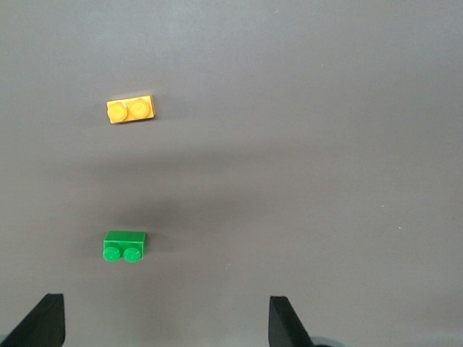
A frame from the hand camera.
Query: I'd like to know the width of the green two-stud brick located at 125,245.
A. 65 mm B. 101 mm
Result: A. 65 mm
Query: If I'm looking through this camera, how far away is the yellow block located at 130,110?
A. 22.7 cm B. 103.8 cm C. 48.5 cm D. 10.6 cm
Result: C. 48.5 cm
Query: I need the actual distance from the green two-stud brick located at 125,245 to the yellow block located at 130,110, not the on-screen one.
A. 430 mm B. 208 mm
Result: B. 208 mm
